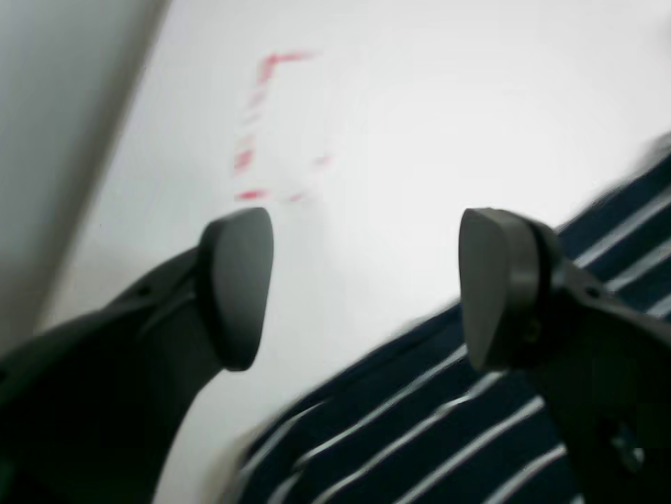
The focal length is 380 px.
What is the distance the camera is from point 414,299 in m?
0.268

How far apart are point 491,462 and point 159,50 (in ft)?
1.690

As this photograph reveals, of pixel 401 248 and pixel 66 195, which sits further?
pixel 66 195

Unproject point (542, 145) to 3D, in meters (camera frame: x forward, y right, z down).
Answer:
(0.277, 0.159, -0.081)

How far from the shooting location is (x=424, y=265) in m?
0.274

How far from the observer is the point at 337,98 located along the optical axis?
0.352 meters

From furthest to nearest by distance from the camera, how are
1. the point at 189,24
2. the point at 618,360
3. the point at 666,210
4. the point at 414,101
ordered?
1. the point at 189,24
2. the point at 414,101
3. the point at 666,210
4. the point at 618,360

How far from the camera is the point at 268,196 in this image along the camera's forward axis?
337mm

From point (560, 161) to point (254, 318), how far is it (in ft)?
0.865

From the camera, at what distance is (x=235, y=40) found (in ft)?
1.384

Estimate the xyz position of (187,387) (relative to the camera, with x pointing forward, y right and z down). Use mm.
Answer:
(86, -32, 29)

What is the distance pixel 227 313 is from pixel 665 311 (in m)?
0.262

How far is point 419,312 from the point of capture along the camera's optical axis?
10.37 inches

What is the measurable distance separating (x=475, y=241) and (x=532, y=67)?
11.21 inches

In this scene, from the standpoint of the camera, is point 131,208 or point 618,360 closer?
point 618,360

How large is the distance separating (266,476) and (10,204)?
41.0cm

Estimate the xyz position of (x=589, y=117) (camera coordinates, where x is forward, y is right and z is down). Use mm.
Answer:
(272, 195, -104)

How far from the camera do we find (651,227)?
0.232 m

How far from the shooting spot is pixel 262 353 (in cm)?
28.9

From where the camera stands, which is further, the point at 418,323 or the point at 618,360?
the point at 418,323

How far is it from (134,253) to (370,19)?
1.030 ft

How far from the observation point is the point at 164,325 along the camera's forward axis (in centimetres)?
7.8

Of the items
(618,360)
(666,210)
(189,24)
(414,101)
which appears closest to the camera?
(618,360)
